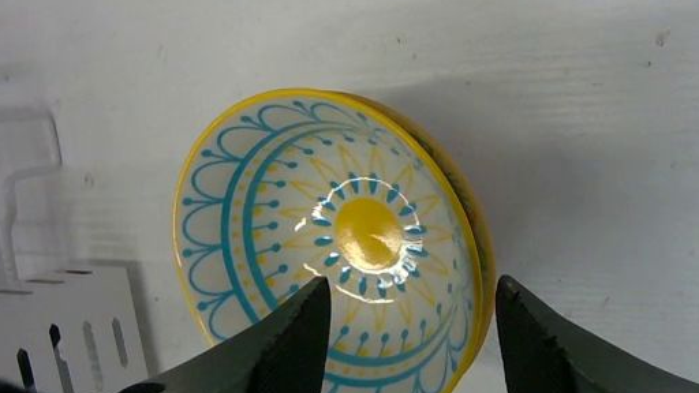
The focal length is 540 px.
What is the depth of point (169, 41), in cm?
26.6
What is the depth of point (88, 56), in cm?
28.8
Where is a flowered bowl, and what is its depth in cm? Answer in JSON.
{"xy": [303, 186], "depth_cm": 22.1}
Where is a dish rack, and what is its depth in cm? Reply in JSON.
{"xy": [55, 325], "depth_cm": 26.2}
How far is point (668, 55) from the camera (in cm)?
18.9
